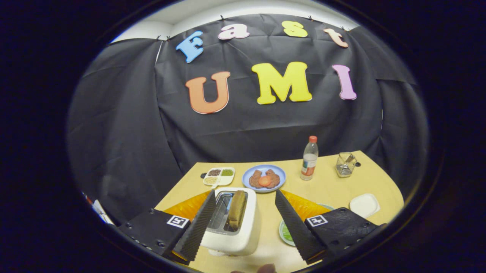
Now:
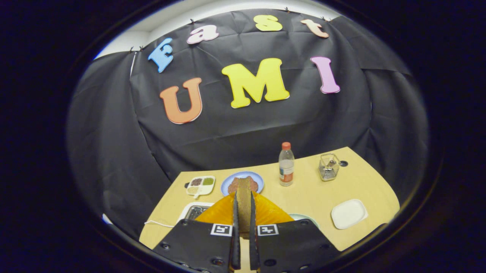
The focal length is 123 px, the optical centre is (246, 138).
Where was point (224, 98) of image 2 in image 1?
[251, 93]
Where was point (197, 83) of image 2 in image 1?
[225, 77]
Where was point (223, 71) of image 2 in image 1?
[253, 68]
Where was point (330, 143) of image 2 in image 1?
[344, 146]
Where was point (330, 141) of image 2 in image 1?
[343, 145]
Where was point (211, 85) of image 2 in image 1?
[239, 80]
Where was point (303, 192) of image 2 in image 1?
[322, 186]
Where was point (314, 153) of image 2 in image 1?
[330, 154]
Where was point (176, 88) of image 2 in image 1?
[204, 79]
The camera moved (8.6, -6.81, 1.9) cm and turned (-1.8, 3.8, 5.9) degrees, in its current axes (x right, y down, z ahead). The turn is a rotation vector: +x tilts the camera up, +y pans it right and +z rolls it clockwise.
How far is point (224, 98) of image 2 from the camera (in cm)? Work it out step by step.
Match in image 1: (251, 93)
Lens distortion: too large to triangulate
Estimated depth ≈ 70.4 cm
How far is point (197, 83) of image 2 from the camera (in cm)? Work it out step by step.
Match in image 1: (225, 77)
Lens distortion: too large to triangulate
Estimated depth ≈ 66.6 cm
